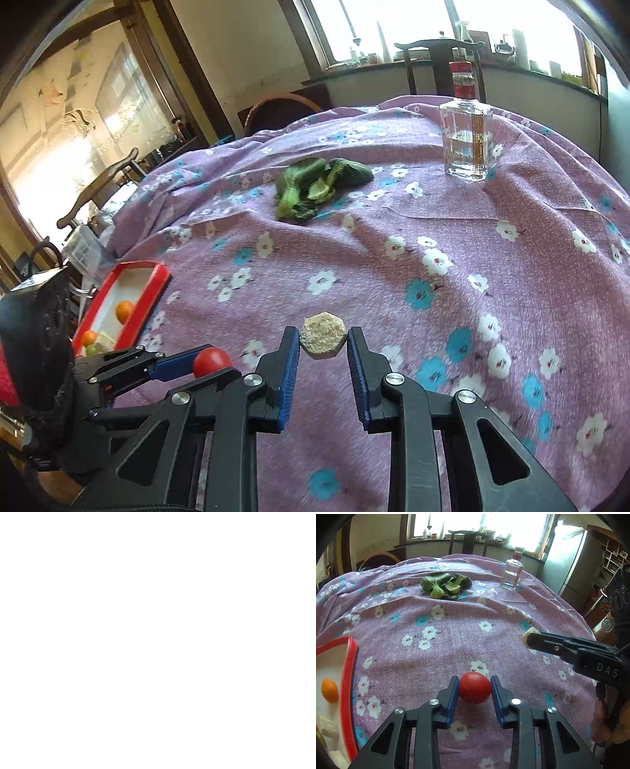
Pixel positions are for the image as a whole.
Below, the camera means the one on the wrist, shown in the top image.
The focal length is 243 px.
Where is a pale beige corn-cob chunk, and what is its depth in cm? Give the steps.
Pixel: (323, 335)
Edges: (323, 312), (323, 359)
Size in pixels = 359 - 312 = 47 px
Real size: about 2.4 cm
Distance = focal length * real size / size in pixels = 243 * 2.4 / 47 = 12.4 cm
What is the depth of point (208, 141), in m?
1.41
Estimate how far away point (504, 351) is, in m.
0.11
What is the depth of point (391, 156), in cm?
30.4
